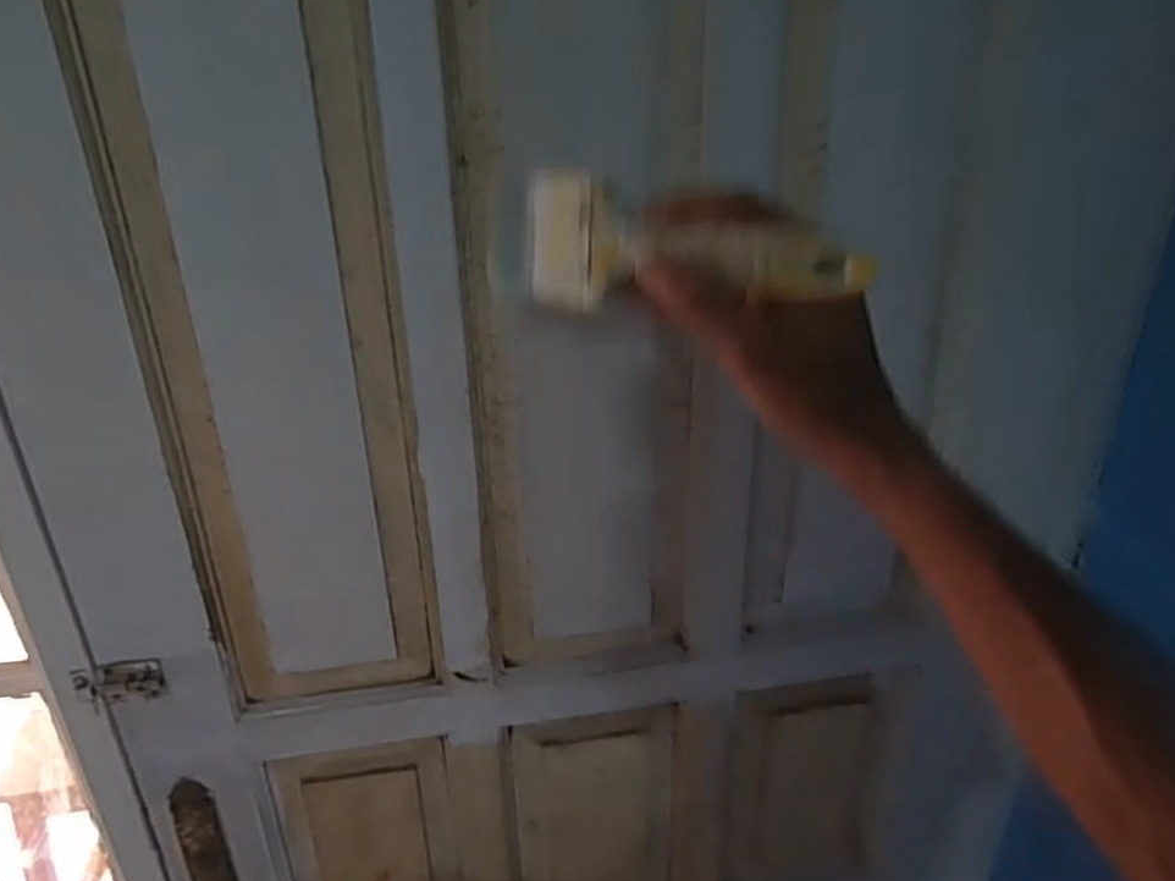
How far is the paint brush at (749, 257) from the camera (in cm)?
36.4
